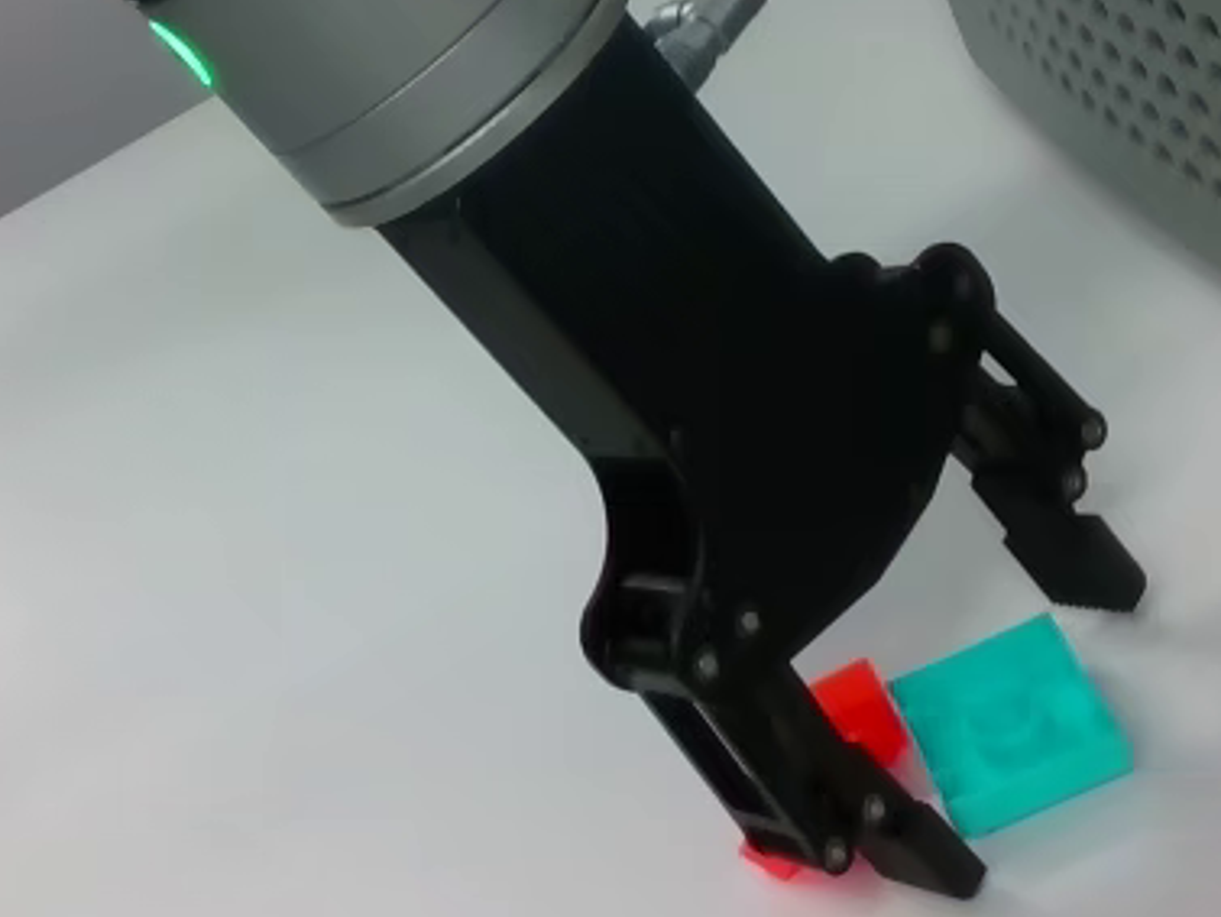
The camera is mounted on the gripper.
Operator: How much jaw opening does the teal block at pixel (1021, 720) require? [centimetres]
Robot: Approximately 3.2cm.
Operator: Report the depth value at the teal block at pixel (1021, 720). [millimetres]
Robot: Close to 337mm.
